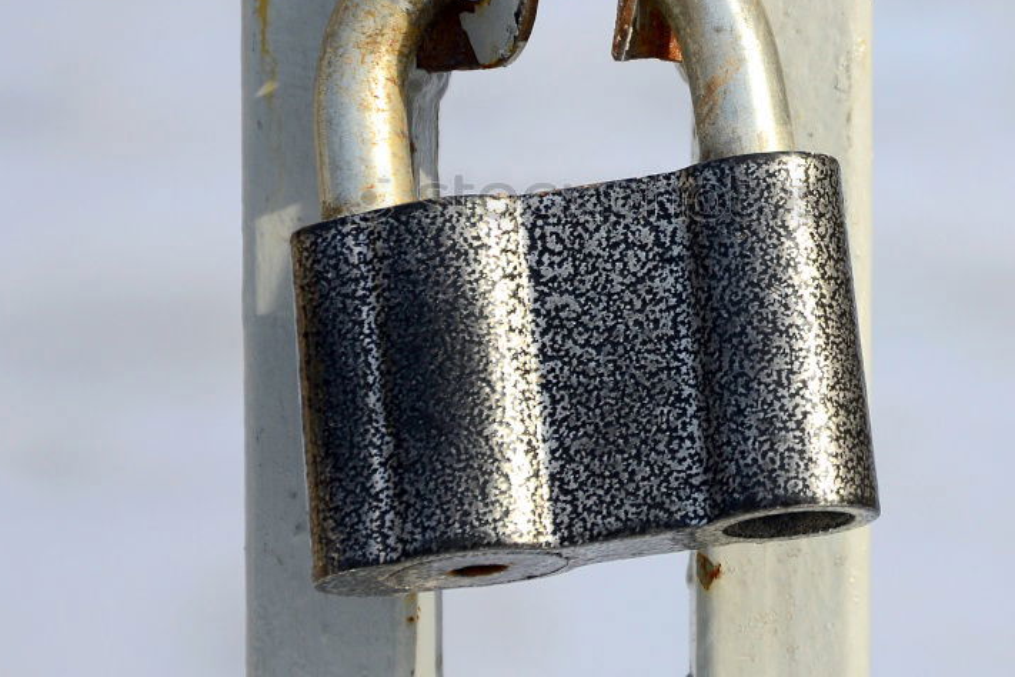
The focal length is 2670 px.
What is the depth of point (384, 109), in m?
0.358
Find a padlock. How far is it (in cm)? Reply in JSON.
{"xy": [573, 297], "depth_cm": 35.4}
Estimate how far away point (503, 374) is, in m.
0.347
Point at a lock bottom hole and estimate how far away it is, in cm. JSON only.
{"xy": [788, 524], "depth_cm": 35.7}
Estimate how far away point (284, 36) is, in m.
0.395
